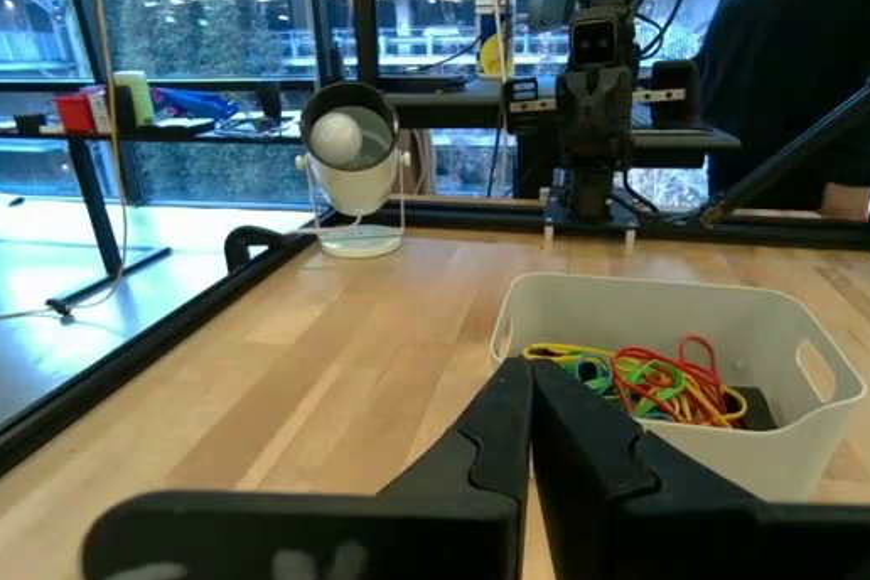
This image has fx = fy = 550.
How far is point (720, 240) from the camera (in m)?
0.712
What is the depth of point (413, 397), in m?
0.406
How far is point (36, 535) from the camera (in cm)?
29.0
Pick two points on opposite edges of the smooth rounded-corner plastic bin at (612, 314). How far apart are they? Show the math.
Actual span ≈ 21.0 cm
Opposite edges: (534, 273), (842, 431)
Apparent span = √((842 − 534)² + (431 − 273)²) = 346 px
